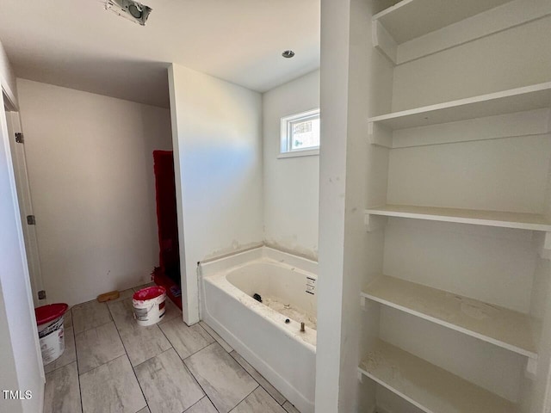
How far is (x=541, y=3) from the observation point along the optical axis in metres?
0.75

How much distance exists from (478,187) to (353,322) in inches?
32.0

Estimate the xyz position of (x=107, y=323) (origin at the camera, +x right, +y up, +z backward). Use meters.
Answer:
(-1.69, -1.17, -2.19)

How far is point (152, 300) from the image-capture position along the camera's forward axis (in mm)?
2115

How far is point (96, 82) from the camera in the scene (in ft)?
7.09

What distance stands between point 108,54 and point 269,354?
8.30 feet

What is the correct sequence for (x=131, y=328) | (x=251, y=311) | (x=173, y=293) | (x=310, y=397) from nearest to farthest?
(x=310, y=397), (x=251, y=311), (x=131, y=328), (x=173, y=293)

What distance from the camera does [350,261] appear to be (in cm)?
98

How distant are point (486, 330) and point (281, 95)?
2.36 meters

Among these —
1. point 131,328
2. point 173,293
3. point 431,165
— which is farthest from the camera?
point 173,293

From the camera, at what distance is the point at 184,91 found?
193 cm

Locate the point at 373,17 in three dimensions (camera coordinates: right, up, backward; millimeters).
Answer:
(424, 819, -946)

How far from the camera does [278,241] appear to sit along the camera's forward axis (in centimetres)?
256

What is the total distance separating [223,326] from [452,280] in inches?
69.4

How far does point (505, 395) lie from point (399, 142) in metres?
1.18

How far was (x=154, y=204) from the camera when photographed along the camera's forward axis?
9.87ft

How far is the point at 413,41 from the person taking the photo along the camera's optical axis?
1.04 meters

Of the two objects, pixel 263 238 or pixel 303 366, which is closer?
pixel 303 366

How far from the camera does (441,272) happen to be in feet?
3.43

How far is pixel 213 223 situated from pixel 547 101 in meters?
2.22

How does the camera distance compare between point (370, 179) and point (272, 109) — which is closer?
point (370, 179)

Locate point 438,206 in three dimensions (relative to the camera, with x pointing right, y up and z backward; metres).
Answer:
(0.77, 0.00, -1.03)

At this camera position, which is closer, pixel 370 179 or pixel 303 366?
pixel 370 179
